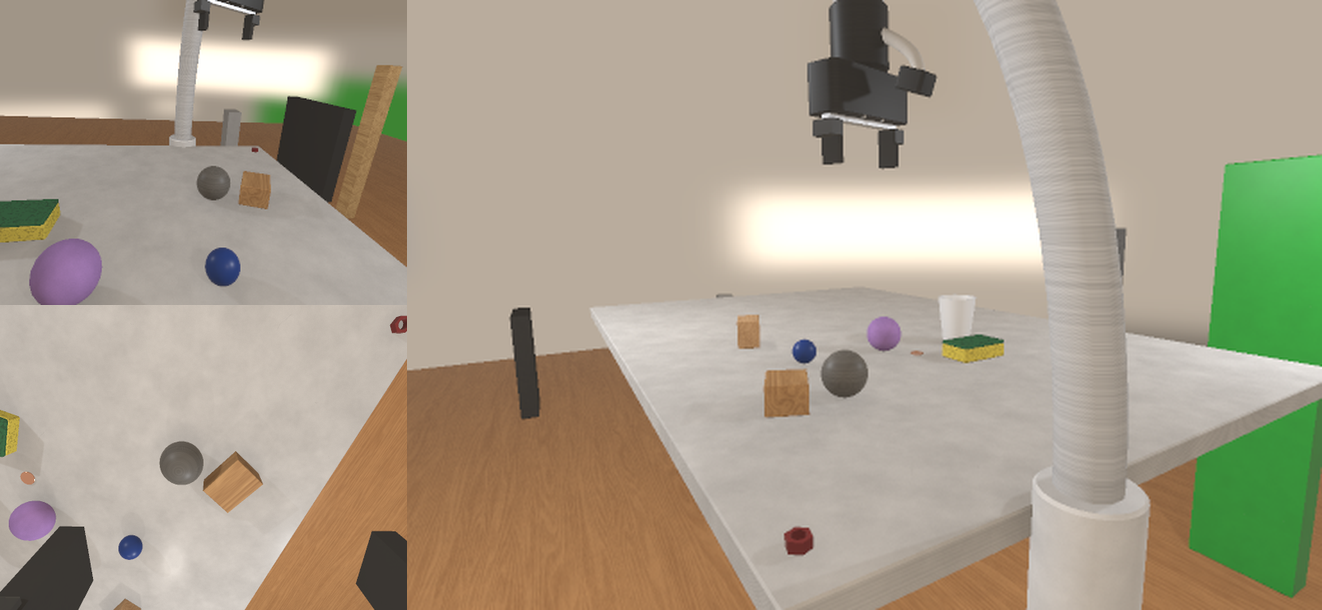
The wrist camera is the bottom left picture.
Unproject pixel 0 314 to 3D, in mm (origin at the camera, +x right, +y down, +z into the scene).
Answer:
(-284, -200, 340)

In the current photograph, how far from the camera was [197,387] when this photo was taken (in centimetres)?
36.3

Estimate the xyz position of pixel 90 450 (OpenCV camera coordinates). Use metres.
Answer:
(-0.189, -0.011, 0.406)

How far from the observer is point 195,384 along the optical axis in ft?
1.19

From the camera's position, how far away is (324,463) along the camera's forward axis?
39.7 centimetres

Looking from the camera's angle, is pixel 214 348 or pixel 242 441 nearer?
pixel 214 348

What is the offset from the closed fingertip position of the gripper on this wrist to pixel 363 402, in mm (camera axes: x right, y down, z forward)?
(229, -117, 275)

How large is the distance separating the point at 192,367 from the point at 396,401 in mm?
1214

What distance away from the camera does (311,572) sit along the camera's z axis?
151.2 centimetres

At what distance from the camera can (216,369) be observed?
1.161 feet

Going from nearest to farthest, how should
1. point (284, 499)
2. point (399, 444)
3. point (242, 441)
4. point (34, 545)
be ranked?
point (242, 441)
point (284, 499)
point (34, 545)
point (399, 444)

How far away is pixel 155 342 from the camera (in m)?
0.34

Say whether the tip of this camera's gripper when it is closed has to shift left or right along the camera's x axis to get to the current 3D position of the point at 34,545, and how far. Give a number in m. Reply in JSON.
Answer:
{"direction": "left", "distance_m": 0.342}

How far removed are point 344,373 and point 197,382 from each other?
0.21 metres

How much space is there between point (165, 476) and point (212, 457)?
0.09 metres

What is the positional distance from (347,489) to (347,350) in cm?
116.9

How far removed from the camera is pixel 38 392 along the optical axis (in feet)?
1.23

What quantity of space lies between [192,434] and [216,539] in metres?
0.21

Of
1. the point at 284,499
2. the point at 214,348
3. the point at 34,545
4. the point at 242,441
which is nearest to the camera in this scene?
the point at 214,348

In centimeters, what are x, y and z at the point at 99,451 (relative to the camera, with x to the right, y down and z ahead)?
(-17.3, -1.0, 40.6)

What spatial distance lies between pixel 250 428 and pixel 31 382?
34.2 cm

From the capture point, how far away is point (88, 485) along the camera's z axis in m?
0.43

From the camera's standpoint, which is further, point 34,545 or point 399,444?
point 399,444

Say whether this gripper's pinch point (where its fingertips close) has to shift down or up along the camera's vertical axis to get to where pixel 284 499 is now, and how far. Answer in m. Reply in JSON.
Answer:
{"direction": "down", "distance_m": 0.039}

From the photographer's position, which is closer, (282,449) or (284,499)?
(282,449)

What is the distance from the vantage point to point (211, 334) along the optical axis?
0.34 meters

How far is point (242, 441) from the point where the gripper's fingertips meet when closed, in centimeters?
31.4
